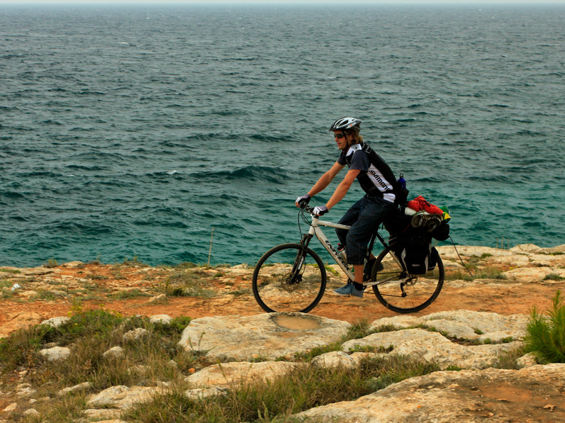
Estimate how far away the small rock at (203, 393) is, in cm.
512.7
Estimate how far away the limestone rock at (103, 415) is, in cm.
510.9
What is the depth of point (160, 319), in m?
7.367
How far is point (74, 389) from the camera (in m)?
5.809
